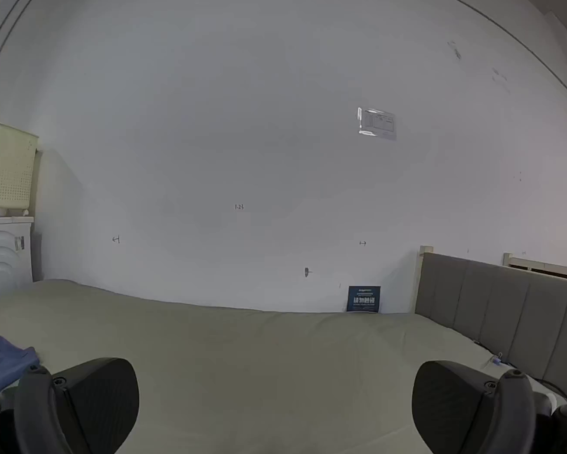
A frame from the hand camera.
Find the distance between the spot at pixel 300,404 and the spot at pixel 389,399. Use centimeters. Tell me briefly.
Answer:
Between the spot at pixel 300,404 and the spot at pixel 389,399, the distance is 20.9 cm.
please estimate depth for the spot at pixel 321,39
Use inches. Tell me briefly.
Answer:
The z-distance from the camera to the spot at pixel 321,39 is 45.5 in.
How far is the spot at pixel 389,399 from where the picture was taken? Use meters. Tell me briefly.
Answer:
In camera coordinates, the spot at pixel 389,399 has a depth of 0.442 m.
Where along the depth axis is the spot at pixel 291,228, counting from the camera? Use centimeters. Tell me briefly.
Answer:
Along the camera's viewing axis, the spot at pixel 291,228 is 114.3 cm out.
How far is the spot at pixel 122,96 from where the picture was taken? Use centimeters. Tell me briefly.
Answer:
The range from the camera to the spot at pixel 122,96 is 106.0 cm.
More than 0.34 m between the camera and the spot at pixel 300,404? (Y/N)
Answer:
Y.
